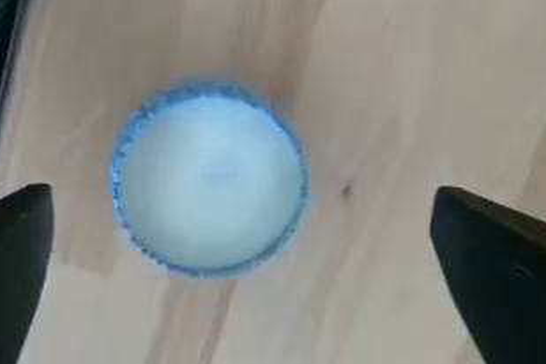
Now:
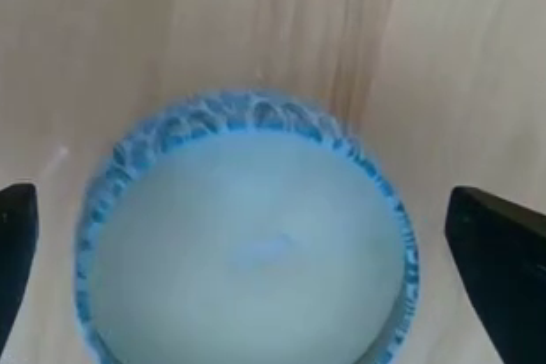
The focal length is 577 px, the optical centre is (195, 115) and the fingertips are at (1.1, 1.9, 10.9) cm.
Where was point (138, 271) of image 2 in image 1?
[148, 173]
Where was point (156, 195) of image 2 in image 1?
[162, 129]
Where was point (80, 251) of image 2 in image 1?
[117, 158]
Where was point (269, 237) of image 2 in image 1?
[224, 162]
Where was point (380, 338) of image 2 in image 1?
[284, 230]
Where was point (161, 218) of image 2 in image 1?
[164, 143]
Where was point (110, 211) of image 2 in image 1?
[137, 137]
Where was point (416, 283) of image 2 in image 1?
[304, 198]
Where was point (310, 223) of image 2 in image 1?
[248, 158]
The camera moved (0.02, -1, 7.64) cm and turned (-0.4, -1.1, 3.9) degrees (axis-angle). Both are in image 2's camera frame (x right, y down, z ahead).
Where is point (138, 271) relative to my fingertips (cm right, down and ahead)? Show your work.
Match in image 1: (148, 173)
Lens distortion: small
With the camera's turn undone = (148, 173) rotated by (0.4, 1.1, -3.9) degrees = (163, 172)
Shift in y = 172 - 271 = -99 px
Pixels from centre = 172 - 115 = 57 px
Depth = (focal length * move down - pixels from centre * move ahead) / shift = (577 * (-1) - 57 * 7.64) / (-99) = (-577 - 435.48) / (-99) = -1012.48 / (-99) = 10.2 cm
Right of the camera = (x - centre x) * depth / focal length = (138 - 195) * 10.2 / 577 = -1.0 cm
Down from the camera = (y - centre y) * depth / focal length = (271 - 115) * 10.2 / 577 = 2.8 cm
Offset = (right, down, depth) - fingertips = (-1.0, 2.8, 10.2) - (1.1, 1.9, 10.9) = (-2.1, 0.9, -0.7) cm
If I closed now, would that point be between the fingertips? maybe
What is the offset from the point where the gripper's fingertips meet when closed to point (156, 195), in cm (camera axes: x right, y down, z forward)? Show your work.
Match in image 1: (162, 129)
Lens distortion: small
With the camera's turn undone = (162, 129) rotated by (0.4, 1.1, -3.9) degrees = (174, 127)
Shift in y = 127 - 195 = -68 px
Pixels from centre = 127 - 115 = 12 px
Depth = (focal length * move down - pixels from centre * move ahead) / shift = (577 * (-1) - 12 * 7.64) / (-68) = (-577 - 91.68) / (-68) = -668.68 / (-68) = 9.8 cm
Right of the camera = (x - centre x) * depth / focal length = (156 - 195) * 9.8 / 577 = -0.7 cm
Down from the camera = (y - centre y) * depth / focal length = (195 - 115) * 9.8 / 577 = 1.4 cm
Offset = (right, down, depth) - fingertips = (-0.7, 1.4, 9.8) - (1.1, 1.9, 10.9) = (-1.8, -0.5, -1.1) cm
If I closed now, would that point be between the fingertips? yes
